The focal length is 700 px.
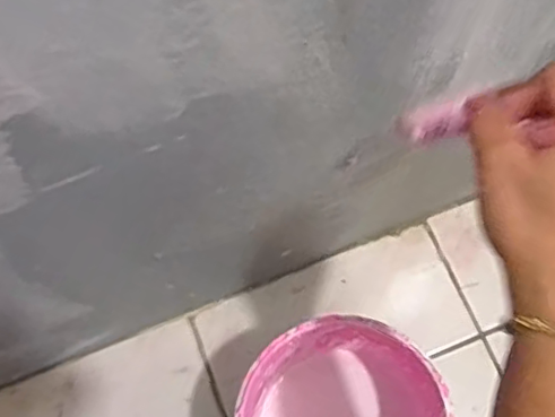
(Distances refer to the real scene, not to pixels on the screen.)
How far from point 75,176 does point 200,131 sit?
0.08 m

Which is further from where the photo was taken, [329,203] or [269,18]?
[329,203]

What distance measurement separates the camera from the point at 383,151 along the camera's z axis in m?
0.59

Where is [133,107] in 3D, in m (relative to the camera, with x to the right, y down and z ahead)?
(-0.080, -0.056, 0.398)

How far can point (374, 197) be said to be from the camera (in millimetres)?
665

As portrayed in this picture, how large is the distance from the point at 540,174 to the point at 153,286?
0.41 meters

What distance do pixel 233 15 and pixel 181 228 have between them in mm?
236

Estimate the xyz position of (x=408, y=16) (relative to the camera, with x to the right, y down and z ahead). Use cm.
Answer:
(8.0, -11.7, 42.9)

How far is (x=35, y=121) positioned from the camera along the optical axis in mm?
376

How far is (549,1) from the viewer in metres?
0.47

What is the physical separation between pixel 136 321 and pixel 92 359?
0.08 metres

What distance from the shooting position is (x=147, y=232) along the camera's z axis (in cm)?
54.6

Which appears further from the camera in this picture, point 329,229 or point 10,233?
point 329,229

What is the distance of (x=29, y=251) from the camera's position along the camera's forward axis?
505 millimetres

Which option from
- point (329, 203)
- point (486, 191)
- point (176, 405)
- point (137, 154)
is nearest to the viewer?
point (486, 191)

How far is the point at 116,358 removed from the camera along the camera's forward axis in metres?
0.74

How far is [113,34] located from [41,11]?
0.04m

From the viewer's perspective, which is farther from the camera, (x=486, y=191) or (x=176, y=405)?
(x=176, y=405)

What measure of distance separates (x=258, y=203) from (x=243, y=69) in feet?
0.61

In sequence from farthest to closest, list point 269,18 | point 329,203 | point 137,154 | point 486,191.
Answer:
point 329,203, point 137,154, point 269,18, point 486,191

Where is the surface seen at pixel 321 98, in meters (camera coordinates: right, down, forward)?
(0.030, -0.074, 0.476)

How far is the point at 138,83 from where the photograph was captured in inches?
14.94

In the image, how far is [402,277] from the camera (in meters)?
0.78
